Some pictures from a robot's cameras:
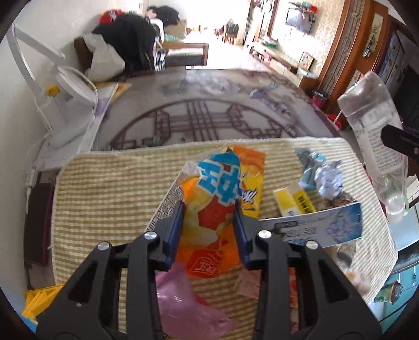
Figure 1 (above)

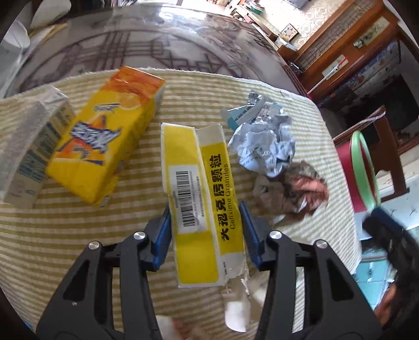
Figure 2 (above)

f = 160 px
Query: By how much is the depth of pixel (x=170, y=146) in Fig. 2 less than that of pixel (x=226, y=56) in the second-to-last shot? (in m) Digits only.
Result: 2.70
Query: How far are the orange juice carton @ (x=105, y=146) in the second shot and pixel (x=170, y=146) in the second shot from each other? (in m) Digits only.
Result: 0.05
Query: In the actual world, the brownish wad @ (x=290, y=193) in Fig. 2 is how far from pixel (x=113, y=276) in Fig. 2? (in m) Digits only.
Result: 0.18
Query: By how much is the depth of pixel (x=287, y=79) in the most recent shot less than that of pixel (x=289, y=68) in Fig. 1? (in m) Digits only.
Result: 1.83
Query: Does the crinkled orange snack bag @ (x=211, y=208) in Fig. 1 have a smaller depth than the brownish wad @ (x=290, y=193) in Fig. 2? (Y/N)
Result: Y.
